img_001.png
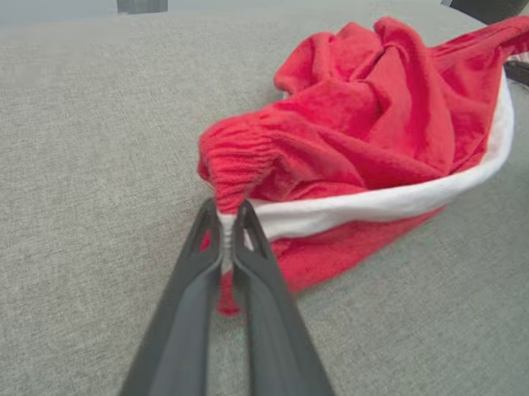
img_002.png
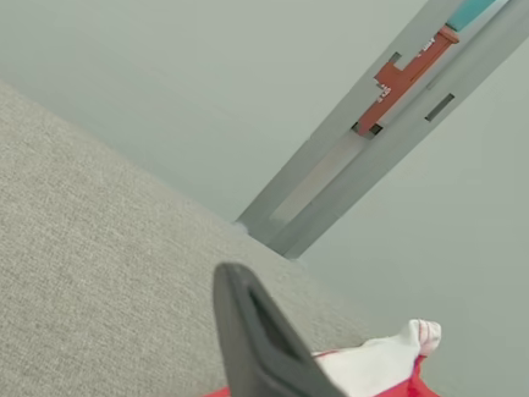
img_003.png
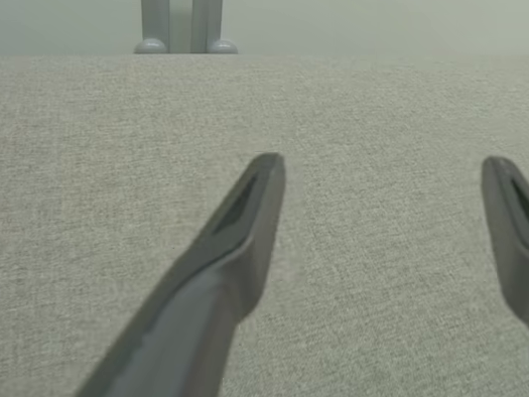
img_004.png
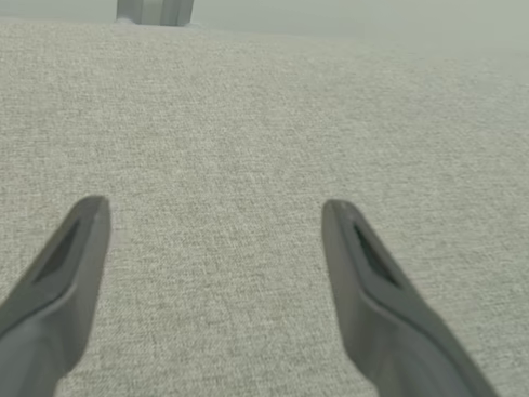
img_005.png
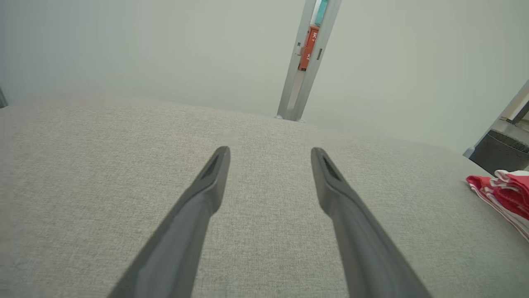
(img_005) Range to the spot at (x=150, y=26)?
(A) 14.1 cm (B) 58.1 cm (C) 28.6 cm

B

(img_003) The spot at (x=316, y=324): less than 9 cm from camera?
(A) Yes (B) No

B

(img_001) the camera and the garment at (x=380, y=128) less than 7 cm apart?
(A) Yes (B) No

B

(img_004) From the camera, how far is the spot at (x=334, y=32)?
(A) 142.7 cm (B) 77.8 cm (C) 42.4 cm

B

